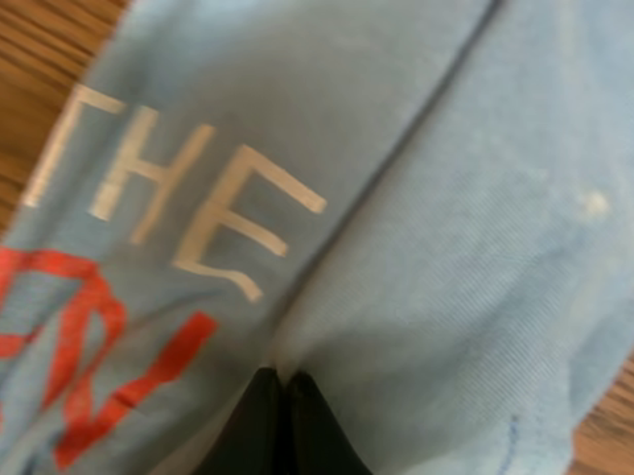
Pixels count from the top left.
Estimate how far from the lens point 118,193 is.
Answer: About 11.1cm.
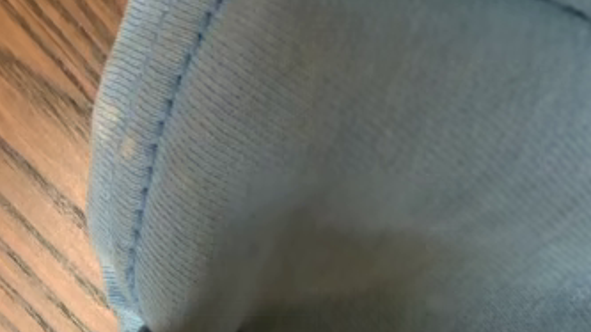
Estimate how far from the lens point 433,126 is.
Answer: About 7.9cm.
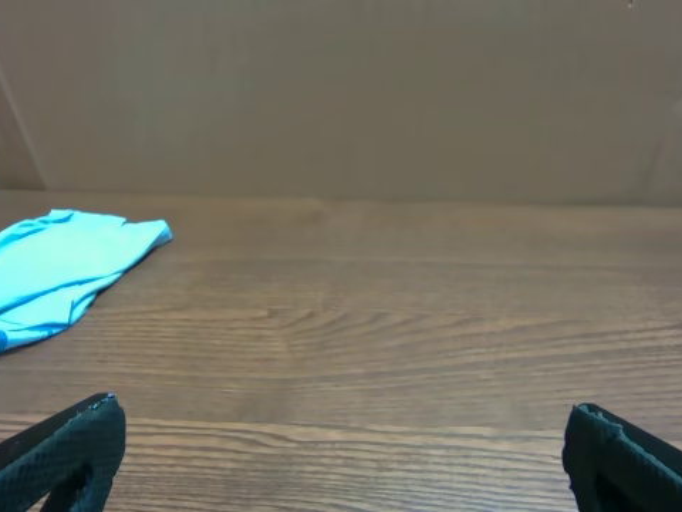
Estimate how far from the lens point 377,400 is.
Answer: About 31.8cm.
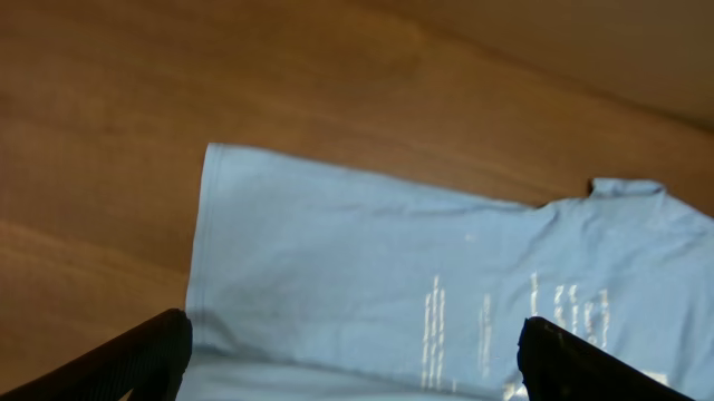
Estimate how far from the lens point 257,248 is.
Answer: About 37.8cm.
